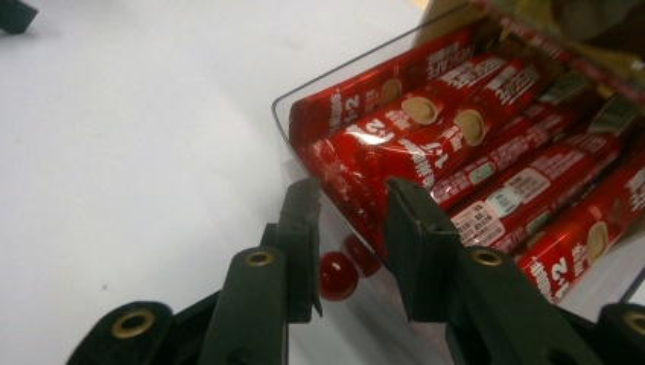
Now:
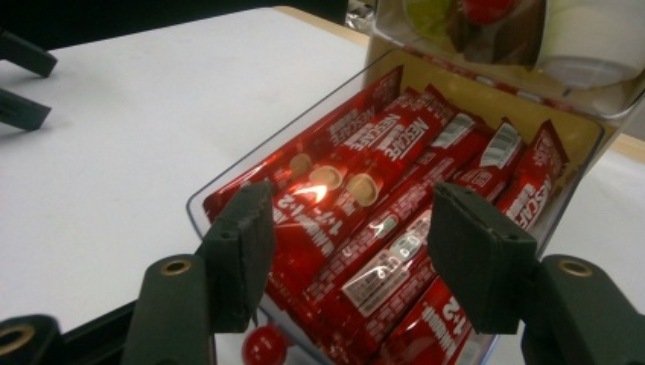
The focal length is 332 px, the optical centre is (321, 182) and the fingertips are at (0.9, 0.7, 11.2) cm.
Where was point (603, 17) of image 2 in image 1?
out of view
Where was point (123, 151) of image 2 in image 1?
[118, 78]
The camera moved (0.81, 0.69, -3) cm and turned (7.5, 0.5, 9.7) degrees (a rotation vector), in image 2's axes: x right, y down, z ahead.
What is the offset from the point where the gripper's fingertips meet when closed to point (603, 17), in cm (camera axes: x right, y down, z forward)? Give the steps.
Match in image 1: out of view, so can't triangulate
Depth ~ 11.8 cm
Right of the camera = (x - centre x) * depth / focal length = (603 - 321) * 11.8 / 332 = 10.0 cm
Down from the camera = (y - centre y) * depth / focal length = (17 - 182) * 11.8 / 332 = -5.9 cm
From the fingertips = (right, down, depth) - fingertips = (10.0, -5.9, 11.8) - (0.9, 0.7, 11.2) = (9.1, -6.6, 0.6) cm
If I closed now, would that point be between the fingertips? no
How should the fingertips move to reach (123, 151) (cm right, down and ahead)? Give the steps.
Match in image 1: (118, 78)
Lens distortion: small
Corrected for the turn = (118, 78) rotated by (-7.5, -0.5, -9.7) degrees = (108, 158)
Parallax in x = 108 - 123 = -15 px
Pixels from centre = 108 - 321 = -213 px
Depth = (focal length * move right - pixels from centre * move ahead) / parallax = (332 * 0.81 - (-213) * (-3)) / (-15) = (268.92 - 639) / (-15) = -370.08 / (-15) = 24.7 cm
Right of the camera ~ -14.9 cm
Down from the camera ~ -2.3 cm
From the fingertips = (right, down, depth) - fingertips = (-14.9, -2.3, 24.7) - (0.9, 0.7, 11.2) = (-15.8, -3.0, 13.5) cm
If I closed now, would that point be between the fingertips? no
